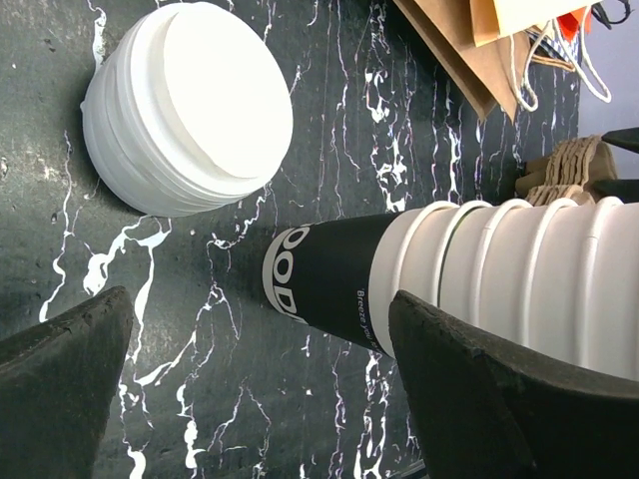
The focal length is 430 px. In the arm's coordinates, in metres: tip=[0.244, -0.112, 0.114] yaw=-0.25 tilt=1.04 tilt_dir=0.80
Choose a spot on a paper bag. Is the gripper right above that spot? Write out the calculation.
Paper bag: at (477, 67)
Spot straight below the gripper: (134, 272)
Gap right in the picture ≈ 0.287 m
Gap up in the picture ≈ 0.165 m
Picture right, in the arm's axes = (cos(yaw), sin(yaw)) = (cos(-0.25), sin(-0.25)) = (0.969, -0.247)
Picture up, in the arm's axes = (-sin(yaw), cos(yaw)) = (0.247, 0.969)
Move = gap right * picture right + gap up * picture up = 0.287 * (0.969, -0.247) + 0.165 * (0.247, 0.969) = (0.319, 0.089) m
New position = tip + move = (0.244, -0.112) + (0.319, 0.089) = (0.563, -0.023) m
Length of the move = sqrt(0.319^2 + 0.089^2) = 0.331 m
Lined up (within 0.02 m)? 0.331 >= 0.02, so no
